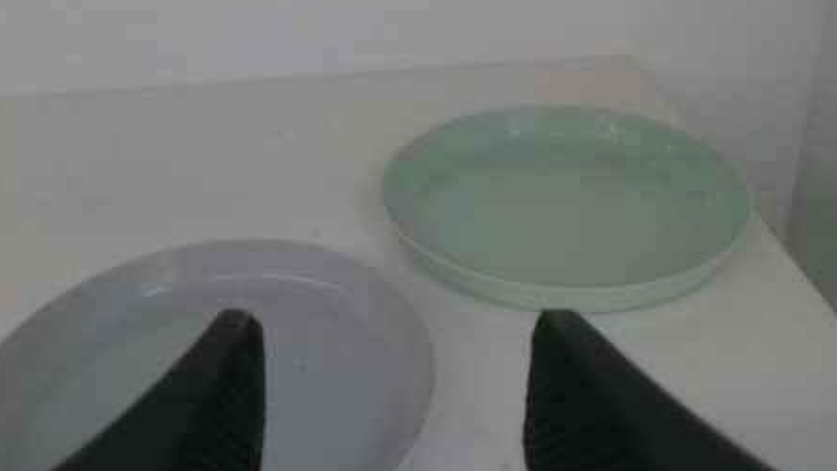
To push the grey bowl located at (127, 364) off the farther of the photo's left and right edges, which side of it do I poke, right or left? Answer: Left.
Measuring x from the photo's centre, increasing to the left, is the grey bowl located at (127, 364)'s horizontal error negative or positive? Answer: Positive.
